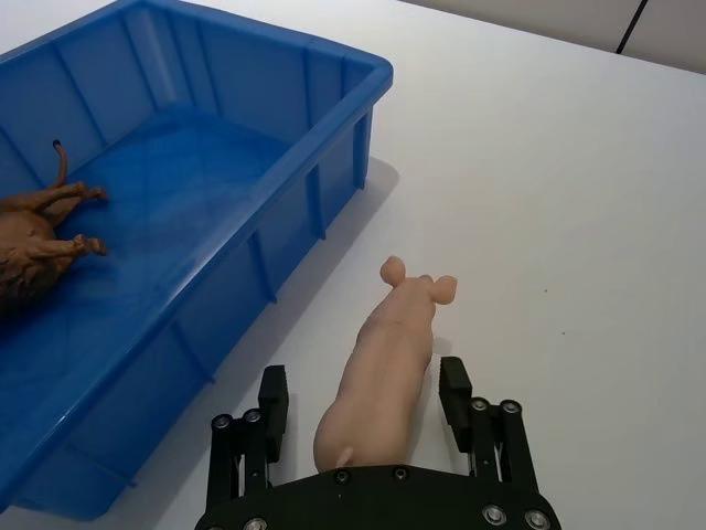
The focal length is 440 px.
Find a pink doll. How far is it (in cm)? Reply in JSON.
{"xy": [386, 342], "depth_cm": 15.4}
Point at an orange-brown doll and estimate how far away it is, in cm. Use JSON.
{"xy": [32, 254], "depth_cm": 19.0}
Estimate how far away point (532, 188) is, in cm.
28.0
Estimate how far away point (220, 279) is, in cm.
16.5
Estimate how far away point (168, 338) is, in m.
0.148
